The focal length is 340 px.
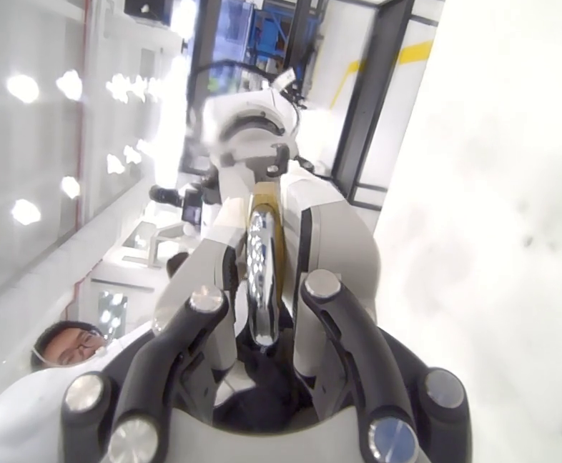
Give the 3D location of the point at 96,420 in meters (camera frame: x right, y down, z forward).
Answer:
(-0.037, 0.038, 0.069)

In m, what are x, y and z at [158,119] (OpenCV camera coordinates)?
(-2.173, -1.962, 5.828)

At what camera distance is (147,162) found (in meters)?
6.131

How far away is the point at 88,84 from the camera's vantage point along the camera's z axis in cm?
485.8

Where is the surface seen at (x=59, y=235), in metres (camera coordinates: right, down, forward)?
(-3.553, 0.055, 5.352)

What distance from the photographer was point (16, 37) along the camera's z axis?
3709 millimetres

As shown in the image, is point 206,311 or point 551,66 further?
point 551,66

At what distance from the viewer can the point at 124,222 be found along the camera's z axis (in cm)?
614.1

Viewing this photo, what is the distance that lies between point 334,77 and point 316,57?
39.34 inches

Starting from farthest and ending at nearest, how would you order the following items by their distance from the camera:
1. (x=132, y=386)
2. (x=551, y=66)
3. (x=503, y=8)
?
(x=503, y=8) → (x=551, y=66) → (x=132, y=386)

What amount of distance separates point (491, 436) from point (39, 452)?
504 mm

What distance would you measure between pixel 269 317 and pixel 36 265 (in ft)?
19.751

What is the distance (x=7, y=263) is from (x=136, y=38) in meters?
3.658

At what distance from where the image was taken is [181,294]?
0.092 m

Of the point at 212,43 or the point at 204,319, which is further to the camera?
the point at 212,43

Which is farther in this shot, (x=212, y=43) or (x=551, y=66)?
(x=212, y=43)

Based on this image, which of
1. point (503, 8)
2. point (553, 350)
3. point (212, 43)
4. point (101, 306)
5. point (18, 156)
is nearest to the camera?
point (553, 350)

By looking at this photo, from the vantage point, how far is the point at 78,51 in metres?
4.723

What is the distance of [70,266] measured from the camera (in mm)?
5310

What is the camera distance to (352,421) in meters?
0.067

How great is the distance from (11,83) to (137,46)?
6.415 feet

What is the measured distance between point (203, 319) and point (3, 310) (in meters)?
5.557

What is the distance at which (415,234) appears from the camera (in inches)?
19.52
